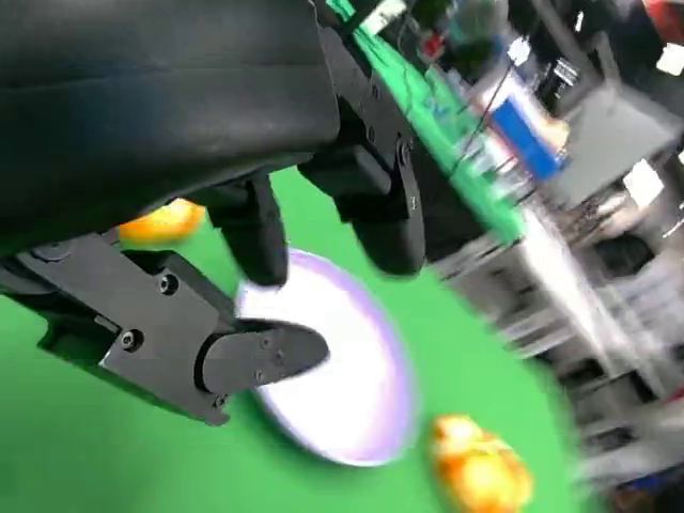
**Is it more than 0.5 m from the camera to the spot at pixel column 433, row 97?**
Yes.

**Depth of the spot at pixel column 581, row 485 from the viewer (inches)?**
24.8 in.

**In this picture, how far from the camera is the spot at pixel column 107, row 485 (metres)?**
0.206 m.

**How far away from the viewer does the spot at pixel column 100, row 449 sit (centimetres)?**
21.3 cm.

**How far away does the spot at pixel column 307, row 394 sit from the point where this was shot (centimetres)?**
33.1 cm.

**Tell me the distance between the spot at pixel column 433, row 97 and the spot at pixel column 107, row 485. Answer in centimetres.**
115.6 cm.

